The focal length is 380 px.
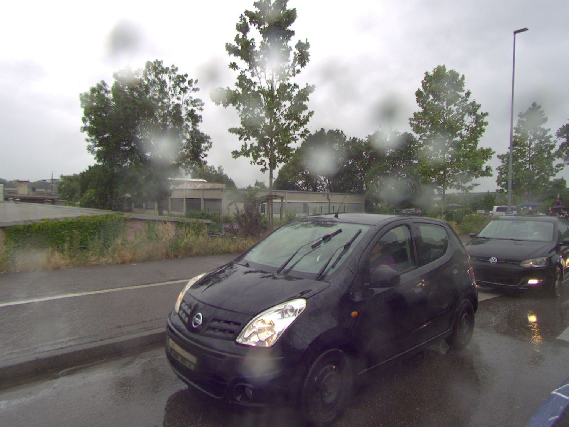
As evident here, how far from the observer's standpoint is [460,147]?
2111cm

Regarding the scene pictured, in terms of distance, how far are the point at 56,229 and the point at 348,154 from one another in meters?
59.7

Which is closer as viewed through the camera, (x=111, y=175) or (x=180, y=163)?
(x=111, y=175)

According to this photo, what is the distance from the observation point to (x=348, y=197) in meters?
63.9

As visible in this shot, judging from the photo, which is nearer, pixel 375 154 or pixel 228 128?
pixel 228 128

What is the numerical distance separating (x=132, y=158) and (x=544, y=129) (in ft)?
106

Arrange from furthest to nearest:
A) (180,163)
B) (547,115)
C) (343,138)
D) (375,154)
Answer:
1. (343,138)
2. (375,154)
3. (180,163)
4. (547,115)

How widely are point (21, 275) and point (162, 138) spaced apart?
31.7 meters

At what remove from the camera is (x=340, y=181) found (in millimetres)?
73381

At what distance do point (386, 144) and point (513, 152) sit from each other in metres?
41.7

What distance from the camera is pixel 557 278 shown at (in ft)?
23.1

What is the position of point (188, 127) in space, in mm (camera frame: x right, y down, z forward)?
(-9605, -8309, 37118)

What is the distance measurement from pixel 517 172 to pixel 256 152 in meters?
24.6

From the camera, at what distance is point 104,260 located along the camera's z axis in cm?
788

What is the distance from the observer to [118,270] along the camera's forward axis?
7092 mm

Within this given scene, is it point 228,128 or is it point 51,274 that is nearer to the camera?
point 51,274

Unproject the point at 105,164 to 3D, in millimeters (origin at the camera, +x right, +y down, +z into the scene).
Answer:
(-15276, -4009, 31341)

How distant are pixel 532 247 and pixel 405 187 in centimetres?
5536

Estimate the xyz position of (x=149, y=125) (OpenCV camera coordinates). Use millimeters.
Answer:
(-13669, -8515, 37233)

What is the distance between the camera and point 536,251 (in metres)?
6.92

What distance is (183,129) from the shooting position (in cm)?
3910

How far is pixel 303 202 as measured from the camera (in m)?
56.6

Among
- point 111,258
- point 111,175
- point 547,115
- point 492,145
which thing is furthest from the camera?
point 111,175
